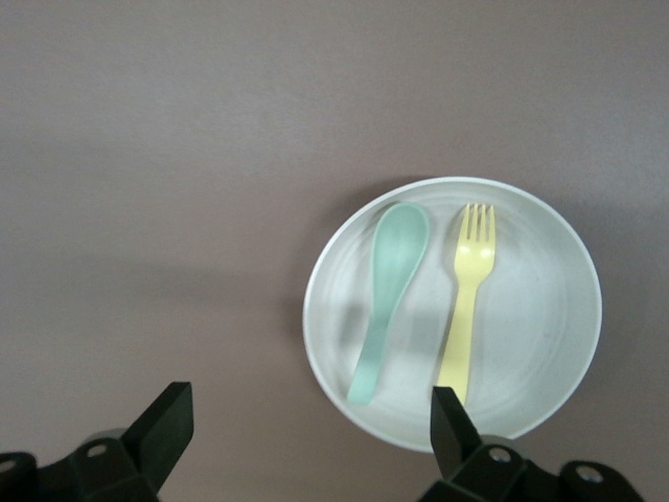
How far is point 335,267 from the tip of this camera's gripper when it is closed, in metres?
0.140

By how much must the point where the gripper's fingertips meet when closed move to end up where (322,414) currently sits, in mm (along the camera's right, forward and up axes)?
(-2, 163, -66)

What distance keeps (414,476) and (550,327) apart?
0.165 metres

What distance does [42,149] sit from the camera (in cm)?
28.9

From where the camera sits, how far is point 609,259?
0.287 m

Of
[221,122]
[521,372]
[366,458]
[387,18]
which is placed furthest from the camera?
[366,458]

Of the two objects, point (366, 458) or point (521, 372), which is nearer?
point (521, 372)

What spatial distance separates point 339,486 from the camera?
34.1 centimetres

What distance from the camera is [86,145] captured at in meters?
0.287

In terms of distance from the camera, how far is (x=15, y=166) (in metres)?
0.293

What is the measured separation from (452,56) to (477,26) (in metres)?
0.023

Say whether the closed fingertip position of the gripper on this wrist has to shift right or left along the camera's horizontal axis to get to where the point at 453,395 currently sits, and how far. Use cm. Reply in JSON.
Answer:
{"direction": "right", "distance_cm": 5.1}

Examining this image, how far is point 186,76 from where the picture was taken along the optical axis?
0.273 meters

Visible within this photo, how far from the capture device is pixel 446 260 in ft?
0.954

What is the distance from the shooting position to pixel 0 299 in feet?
1.042

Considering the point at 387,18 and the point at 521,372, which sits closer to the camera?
the point at 387,18

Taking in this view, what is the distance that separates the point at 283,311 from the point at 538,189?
20.3 cm

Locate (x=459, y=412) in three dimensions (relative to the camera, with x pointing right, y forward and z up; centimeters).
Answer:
(3.9, 12.9, -5.0)

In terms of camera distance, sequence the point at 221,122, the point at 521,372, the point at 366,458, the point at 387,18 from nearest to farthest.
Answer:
the point at 387,18 → the point at 221,122 → the point at 521,372 → the point at 366,458

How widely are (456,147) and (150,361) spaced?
0.933ft

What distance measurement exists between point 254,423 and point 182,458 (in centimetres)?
7.4

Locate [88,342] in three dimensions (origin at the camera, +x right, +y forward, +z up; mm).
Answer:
(-200, 322, -70)

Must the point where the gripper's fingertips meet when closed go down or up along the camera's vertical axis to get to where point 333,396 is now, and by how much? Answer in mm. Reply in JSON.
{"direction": "down", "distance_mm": 40}

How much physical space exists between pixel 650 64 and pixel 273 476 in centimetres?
40.9

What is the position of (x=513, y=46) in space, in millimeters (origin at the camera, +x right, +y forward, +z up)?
(113, 259, 135)

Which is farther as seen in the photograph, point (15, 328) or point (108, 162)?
point (15, 328)

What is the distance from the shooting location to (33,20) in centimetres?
27.0
